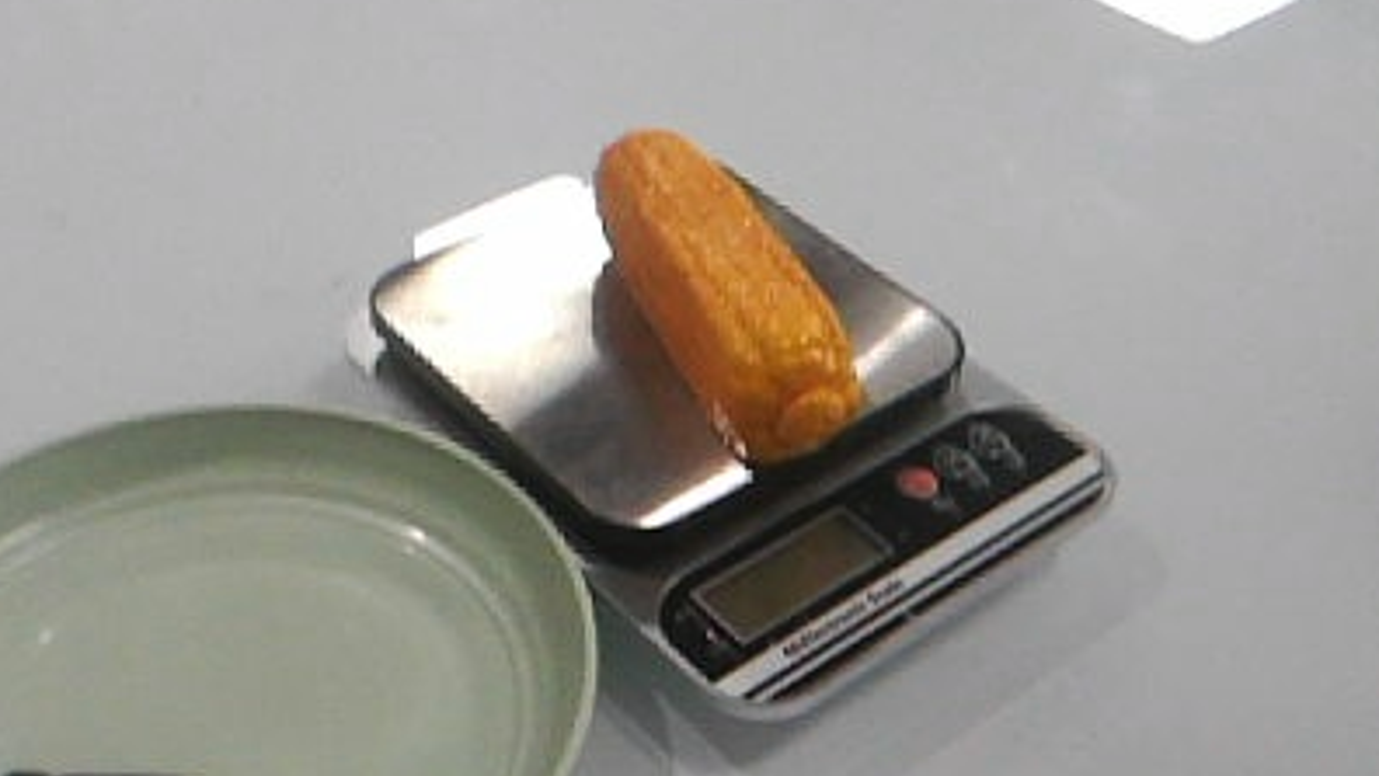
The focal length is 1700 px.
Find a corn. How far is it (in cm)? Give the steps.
Pixel: (746, 325)
Opposite edges: (654, 333), (790, 247)
Apparent size = sqrt((790 - 654)**2 + (333 - 247)**2) = 161 px
Physical size ~ 4.4 cm
Distance from the camera = focal length * physical size / apparent size = 1700 * 4.4 / 161 = 46.5 cm
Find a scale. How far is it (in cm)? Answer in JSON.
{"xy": [771, 579], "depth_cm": 45.0}
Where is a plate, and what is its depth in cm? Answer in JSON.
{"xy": [308, 614], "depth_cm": 46.6}
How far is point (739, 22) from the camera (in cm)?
73.9
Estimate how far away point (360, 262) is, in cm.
60.6
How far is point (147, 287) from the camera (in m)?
0.596
